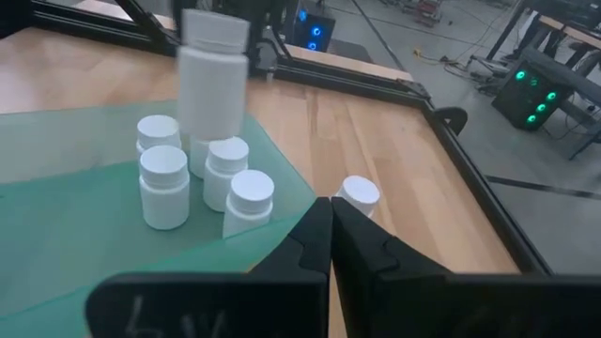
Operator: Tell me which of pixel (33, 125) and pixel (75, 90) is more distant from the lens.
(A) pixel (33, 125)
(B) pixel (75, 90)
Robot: (B) pixel (75, 90)
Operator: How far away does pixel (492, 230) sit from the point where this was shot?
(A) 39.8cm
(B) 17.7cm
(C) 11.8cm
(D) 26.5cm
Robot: (A) 39.8cm
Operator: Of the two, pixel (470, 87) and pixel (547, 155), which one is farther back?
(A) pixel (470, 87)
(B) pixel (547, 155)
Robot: (A) pixel (470, 87)
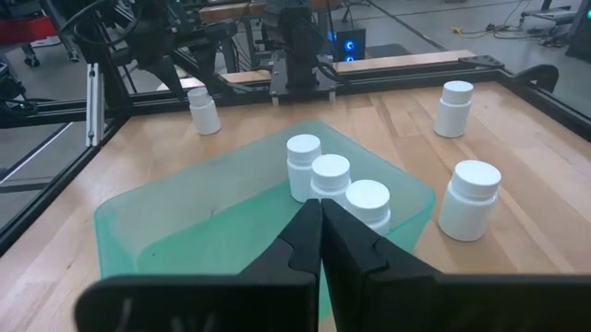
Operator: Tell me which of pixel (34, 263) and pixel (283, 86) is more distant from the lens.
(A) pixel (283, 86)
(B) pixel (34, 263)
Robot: (A) pixel (283, 86)
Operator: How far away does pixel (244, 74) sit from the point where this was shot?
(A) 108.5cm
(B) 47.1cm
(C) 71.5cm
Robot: (C) 71.5cm
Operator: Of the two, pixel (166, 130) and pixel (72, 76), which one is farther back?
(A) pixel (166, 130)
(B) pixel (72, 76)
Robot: (B) pixel (72, 76)
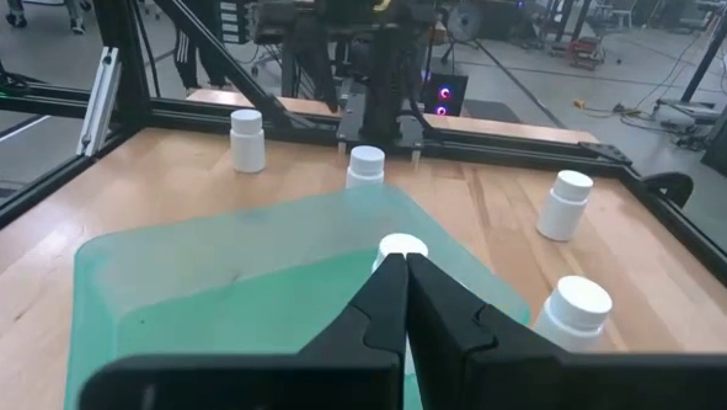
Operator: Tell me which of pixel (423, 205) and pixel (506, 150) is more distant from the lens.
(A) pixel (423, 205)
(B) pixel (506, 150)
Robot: (B) pixel (506, 150)
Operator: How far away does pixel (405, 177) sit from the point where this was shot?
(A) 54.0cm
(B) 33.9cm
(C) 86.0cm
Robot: (A) 54.0cm
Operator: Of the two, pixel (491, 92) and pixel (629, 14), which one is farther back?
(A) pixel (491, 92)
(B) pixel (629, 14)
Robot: (B) pixel (629, 14)
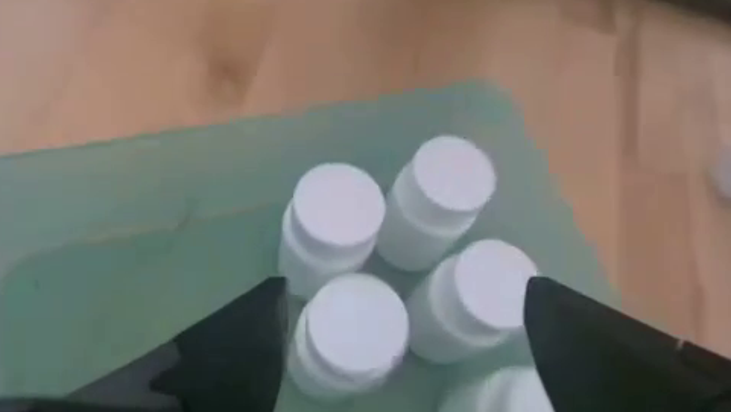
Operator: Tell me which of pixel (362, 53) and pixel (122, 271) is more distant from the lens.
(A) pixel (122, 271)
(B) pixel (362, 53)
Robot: (B) pixel (362, 53)
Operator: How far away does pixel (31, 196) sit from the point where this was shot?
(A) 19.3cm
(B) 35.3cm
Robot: (A) 19.3cm
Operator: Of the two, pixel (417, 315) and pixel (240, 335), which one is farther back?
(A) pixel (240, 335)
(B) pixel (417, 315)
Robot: (B) pixel (417, 315)
